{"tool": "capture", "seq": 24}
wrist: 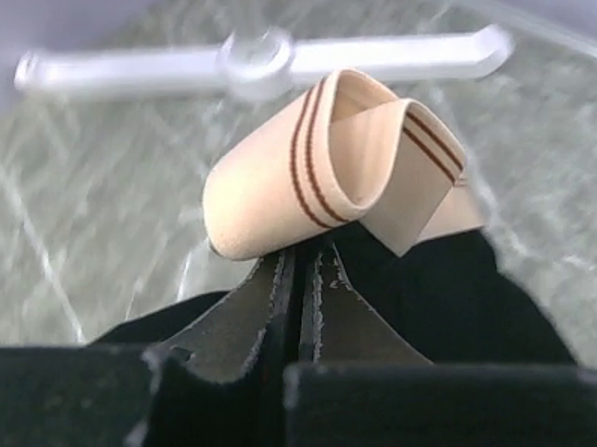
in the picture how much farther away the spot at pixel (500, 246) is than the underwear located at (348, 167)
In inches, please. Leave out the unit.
8.8
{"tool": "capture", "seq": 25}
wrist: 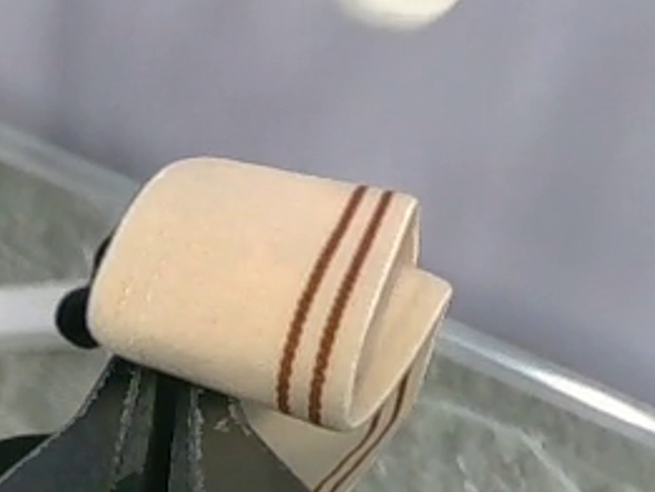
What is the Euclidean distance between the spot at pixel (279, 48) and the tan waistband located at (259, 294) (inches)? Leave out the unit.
17.7
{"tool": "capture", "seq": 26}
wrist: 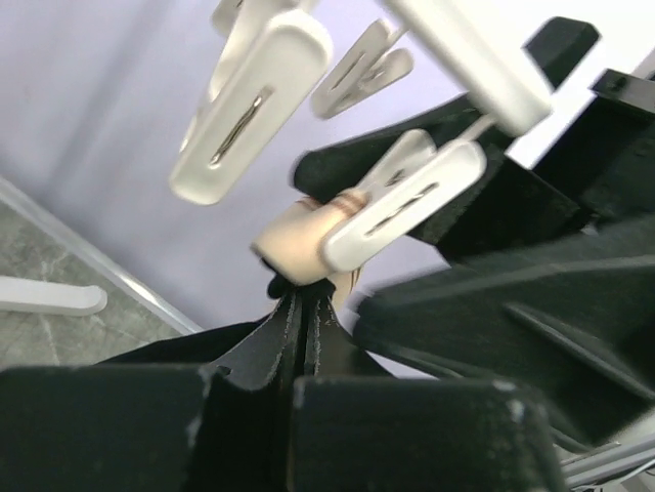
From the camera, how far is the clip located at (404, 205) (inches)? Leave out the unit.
4.4
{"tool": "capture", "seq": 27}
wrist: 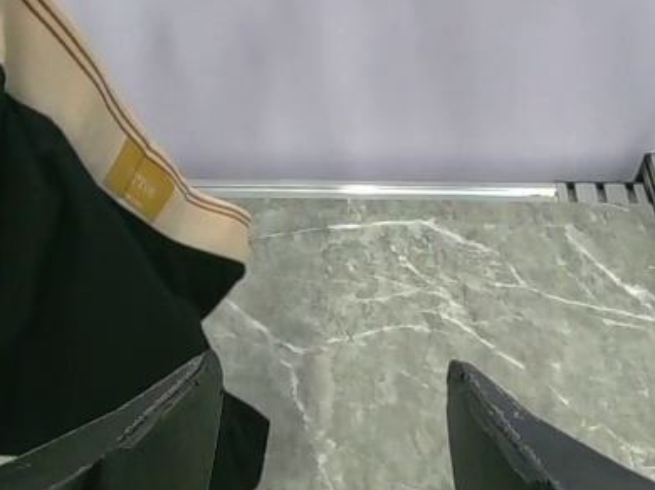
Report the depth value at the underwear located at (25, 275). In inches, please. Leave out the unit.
9.0
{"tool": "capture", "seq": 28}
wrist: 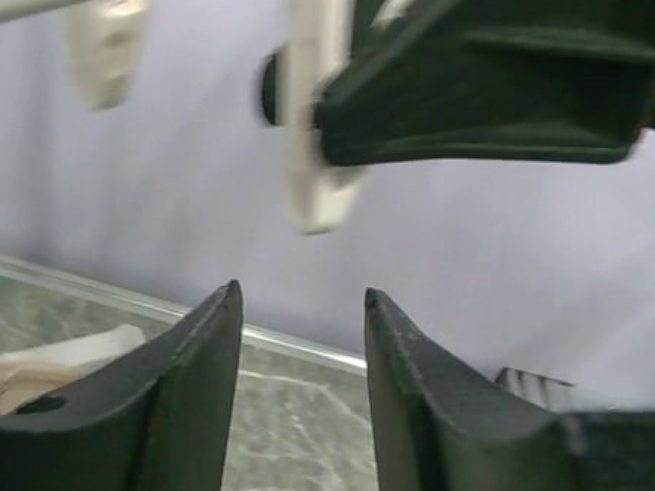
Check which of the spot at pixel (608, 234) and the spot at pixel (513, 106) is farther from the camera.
spot at pixel (608, 234)
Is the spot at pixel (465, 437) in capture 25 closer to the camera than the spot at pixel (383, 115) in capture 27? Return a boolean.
True
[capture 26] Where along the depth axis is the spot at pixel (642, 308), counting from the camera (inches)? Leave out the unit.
3.7
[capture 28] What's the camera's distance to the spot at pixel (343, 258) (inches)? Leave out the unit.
24.5
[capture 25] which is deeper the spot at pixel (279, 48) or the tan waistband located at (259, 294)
spot at pixel (279, 48)
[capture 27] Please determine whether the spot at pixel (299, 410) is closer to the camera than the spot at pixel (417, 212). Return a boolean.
True
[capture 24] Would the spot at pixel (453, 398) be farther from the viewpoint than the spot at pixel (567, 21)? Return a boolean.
False
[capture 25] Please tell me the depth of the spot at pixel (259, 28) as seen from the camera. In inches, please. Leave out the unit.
21.6
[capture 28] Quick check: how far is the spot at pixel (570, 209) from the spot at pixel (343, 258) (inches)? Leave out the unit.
9.3
